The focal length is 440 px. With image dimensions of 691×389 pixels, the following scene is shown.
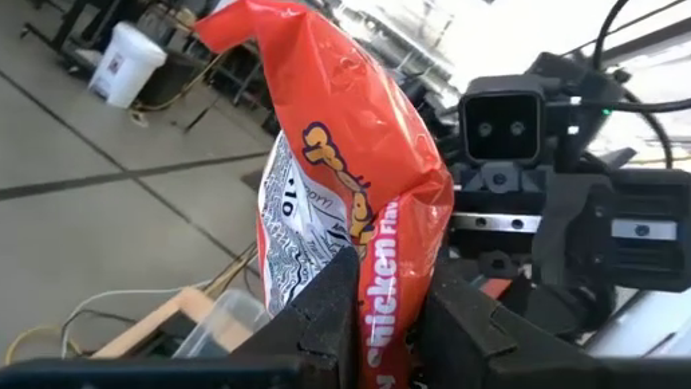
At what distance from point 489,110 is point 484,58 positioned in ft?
16.078

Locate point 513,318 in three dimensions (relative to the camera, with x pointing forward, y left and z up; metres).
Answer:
(0.069, -0.027, -0.020)

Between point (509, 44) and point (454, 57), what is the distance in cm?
78.3

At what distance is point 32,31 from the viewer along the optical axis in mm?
3611

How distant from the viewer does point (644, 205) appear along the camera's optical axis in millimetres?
228

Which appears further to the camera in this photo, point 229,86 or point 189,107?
point 229,86

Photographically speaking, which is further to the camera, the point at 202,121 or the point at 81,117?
the point at 202,121

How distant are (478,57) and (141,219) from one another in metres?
3.847

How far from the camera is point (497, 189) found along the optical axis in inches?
10.29

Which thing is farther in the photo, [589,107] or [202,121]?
[202,121]

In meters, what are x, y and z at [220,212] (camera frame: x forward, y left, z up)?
(3.155, 0.913, -0.131)

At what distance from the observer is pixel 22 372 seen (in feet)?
0.115

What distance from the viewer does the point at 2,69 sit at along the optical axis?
2.845 meters

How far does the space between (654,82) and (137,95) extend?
14.548ft

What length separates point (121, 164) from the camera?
2.821 meters

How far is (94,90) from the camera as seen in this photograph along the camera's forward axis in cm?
355.8

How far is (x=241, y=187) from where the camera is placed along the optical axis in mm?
3866

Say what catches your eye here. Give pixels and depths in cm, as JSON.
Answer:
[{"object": "packet", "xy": [339, 148], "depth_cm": 9.4}]
